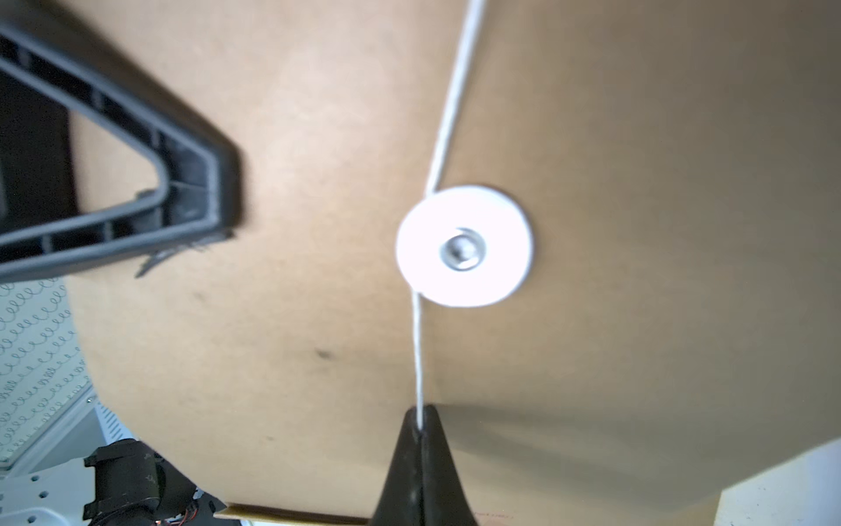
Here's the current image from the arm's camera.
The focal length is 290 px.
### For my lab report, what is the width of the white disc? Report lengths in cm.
approximately 2.5 cm

